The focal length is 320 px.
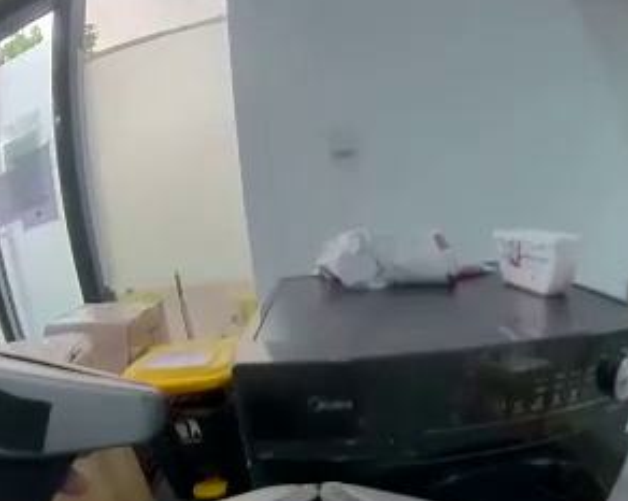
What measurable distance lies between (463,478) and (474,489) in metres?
0.027

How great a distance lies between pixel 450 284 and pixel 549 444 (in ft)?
1.052

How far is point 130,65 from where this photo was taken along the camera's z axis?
58.23 inches

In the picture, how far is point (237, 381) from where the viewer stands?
323mm

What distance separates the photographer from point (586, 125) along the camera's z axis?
3.706 ft

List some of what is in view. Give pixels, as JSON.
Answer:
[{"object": "round knob", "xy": [624, 377]}]

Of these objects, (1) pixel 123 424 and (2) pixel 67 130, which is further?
(2) pixel 67 130

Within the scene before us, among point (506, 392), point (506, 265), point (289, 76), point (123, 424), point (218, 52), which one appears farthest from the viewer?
point (218, 52)

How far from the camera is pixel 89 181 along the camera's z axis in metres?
1.521

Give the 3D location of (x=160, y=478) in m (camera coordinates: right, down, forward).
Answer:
(-0.648, 0.903, 1.035)

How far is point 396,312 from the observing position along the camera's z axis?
0.442m

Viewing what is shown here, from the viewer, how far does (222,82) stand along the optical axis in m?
1.466

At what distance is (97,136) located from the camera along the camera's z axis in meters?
1.505

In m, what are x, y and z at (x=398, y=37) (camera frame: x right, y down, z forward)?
(0.303, -0.801, 1.122)

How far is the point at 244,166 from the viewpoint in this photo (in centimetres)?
118.1

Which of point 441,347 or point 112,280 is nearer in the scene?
point 441,347

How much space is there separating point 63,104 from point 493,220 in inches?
83.74

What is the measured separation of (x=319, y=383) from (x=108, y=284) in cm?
166.6
